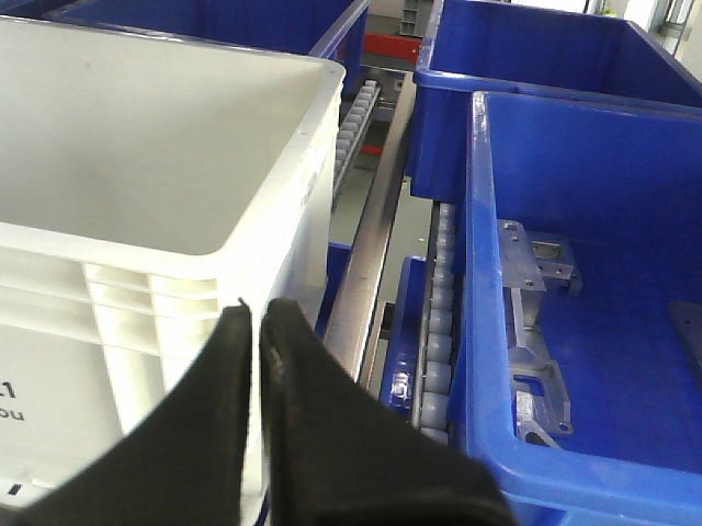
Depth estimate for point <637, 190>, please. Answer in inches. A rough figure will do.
Approximately 23 inches.
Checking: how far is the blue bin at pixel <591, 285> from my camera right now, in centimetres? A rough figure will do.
Approximately 56 centimetres.
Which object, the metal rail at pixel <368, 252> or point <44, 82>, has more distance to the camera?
The metal rail at pixel <368, 252>.
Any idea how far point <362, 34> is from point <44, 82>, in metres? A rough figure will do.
Approximately 0.60 metres.
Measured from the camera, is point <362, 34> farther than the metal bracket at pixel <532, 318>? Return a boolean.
True
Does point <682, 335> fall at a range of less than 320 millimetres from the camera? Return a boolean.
False
